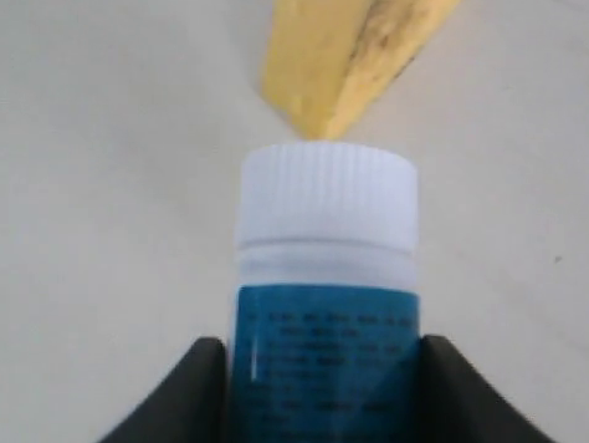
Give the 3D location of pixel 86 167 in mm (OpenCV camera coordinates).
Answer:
(-80, -21, 241)

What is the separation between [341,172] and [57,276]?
6.55 inches

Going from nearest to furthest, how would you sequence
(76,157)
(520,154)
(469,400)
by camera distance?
(469,400), (520,154), (76,157)

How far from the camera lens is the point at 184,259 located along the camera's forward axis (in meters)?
0.214

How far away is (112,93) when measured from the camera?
0.244 metres

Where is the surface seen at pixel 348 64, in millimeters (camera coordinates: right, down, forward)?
(16, -46, 178)

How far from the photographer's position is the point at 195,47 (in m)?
0.230

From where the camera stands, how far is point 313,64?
0.620 feet

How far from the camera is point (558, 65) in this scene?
0.172 meters

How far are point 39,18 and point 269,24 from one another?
114 mm

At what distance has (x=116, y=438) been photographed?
0.080 metres

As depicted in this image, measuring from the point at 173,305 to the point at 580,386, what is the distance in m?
0.129

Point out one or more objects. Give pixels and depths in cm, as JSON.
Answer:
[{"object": "bottle", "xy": [326, 356], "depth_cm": 9.3}]

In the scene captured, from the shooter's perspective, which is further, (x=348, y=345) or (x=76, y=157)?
(x=76, y=157)

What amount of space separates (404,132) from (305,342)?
11.1 cm

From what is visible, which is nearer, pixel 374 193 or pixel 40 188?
pixel 374 193

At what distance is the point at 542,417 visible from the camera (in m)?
0.157

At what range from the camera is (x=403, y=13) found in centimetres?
17.5
